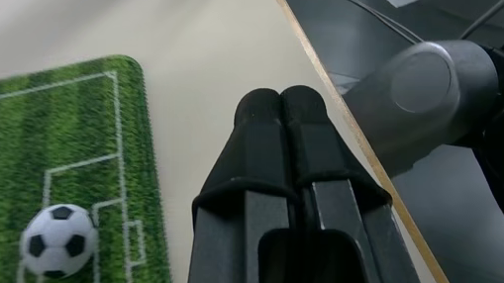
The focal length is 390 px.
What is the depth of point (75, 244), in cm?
13.5
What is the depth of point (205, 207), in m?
0.063
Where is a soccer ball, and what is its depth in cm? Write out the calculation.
Position in the image: (57, 241)
Edge pixels: (20, 240), (96, 240)
Size in the image = 96 - 20 = 76 px
True size ≈ 2.5 cm
Distance = focal length × true size / size in the image = 390 × 2.5 / 76 = 12.8 cm
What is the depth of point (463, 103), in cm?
32.6
